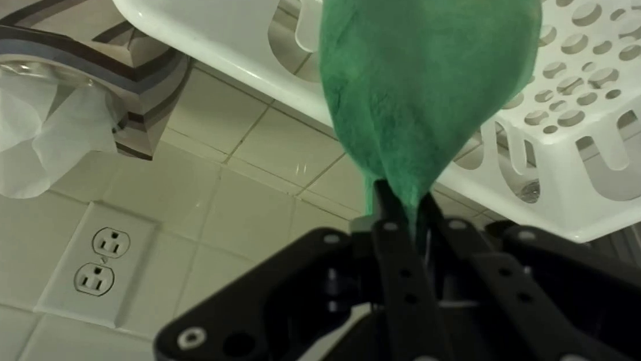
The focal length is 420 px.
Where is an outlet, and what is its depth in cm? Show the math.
Pixel: (110, 241)
Edge pixels: (94, 237), (127, 248)
Size in the image = sqrt((127 - 94)^2 + (248 - 237)^2) = 35 px
True size: about 3.3 cm
Distance = focal length * true size / size in the image = 420 * 3.3 / 35 = 39.6 cm
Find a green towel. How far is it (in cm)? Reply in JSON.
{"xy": [432, 14], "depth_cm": 14.5}
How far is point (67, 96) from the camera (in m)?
0.265
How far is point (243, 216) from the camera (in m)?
0.527
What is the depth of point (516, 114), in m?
0.420
